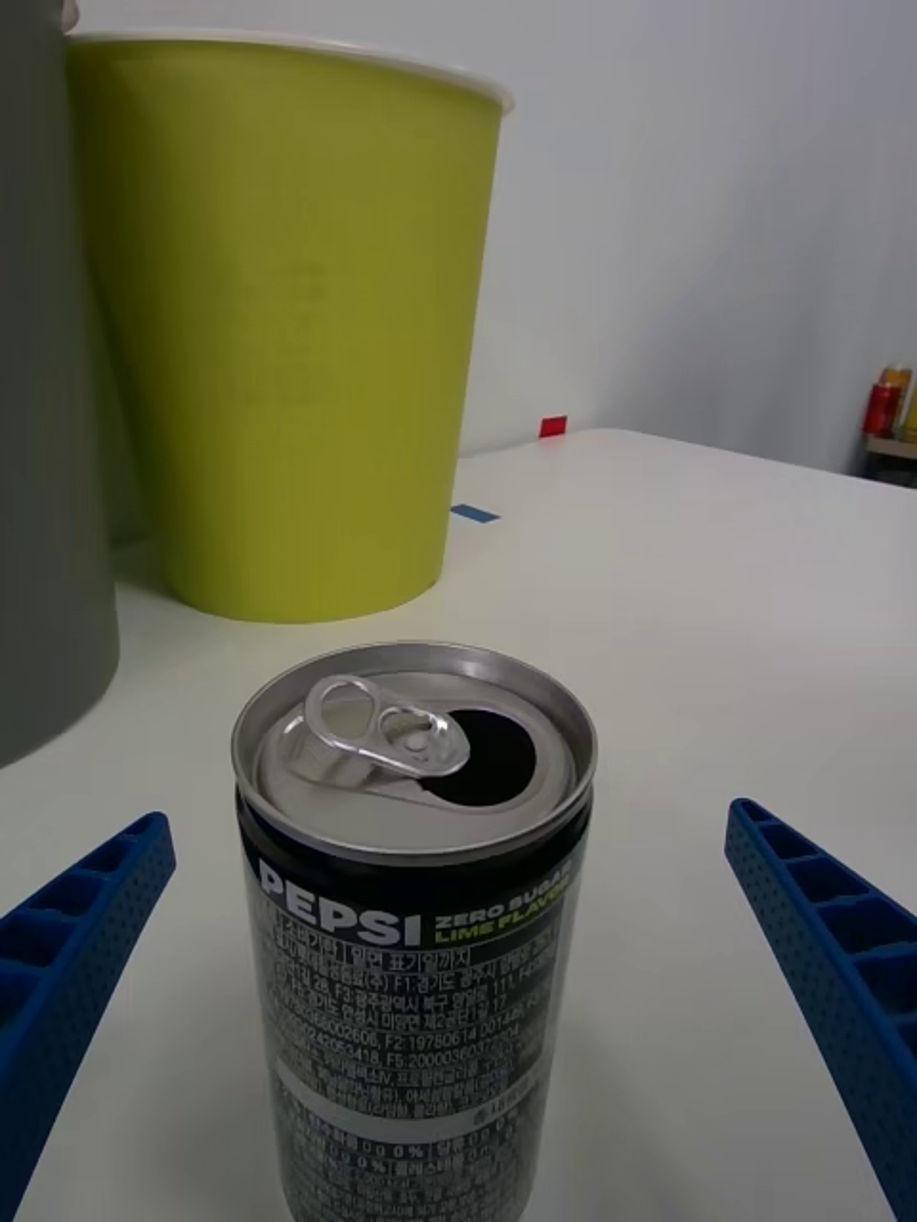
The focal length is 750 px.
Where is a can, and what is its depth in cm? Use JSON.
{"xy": [411, 863], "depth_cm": 8.8}
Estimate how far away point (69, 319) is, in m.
0.244
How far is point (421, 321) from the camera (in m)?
0.322
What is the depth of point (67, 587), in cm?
26.7
